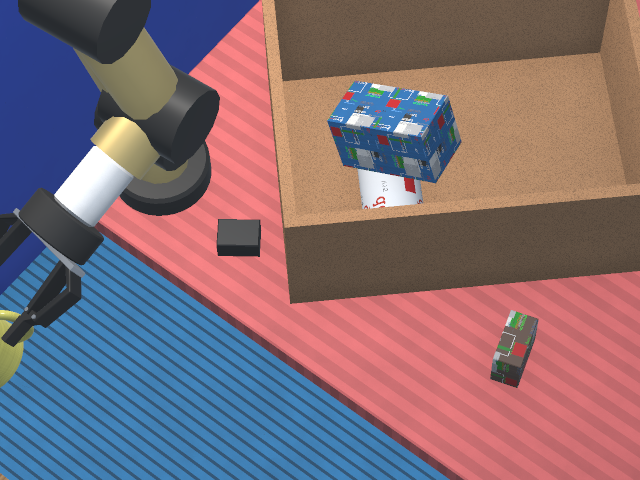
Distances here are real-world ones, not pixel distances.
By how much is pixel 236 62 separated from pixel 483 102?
292 mm

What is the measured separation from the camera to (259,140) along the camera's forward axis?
7.186 feet

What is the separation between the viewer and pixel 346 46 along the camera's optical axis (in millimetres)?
2175

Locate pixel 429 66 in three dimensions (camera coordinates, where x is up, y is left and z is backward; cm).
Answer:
(20.1, -12.7, -222.7)

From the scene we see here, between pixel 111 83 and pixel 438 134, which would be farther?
pixel 438 134

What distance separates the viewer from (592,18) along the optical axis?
2173 mm

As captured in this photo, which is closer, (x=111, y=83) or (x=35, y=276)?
(x=111, y=83)

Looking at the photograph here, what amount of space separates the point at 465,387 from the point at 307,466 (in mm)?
817

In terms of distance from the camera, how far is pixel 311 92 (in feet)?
7.272

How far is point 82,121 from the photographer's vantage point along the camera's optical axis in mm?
2865

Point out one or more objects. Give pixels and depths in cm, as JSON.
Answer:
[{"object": "block", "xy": [238, 237], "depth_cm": 210.0}]

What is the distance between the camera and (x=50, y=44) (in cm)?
265.7

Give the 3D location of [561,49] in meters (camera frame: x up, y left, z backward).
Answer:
(0.220, -0.279, -2.222)

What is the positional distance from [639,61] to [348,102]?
0.311 meters

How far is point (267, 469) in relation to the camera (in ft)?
9.235

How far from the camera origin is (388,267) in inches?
80.18

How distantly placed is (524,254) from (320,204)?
0.247 meters

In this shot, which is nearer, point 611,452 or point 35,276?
point 611,452
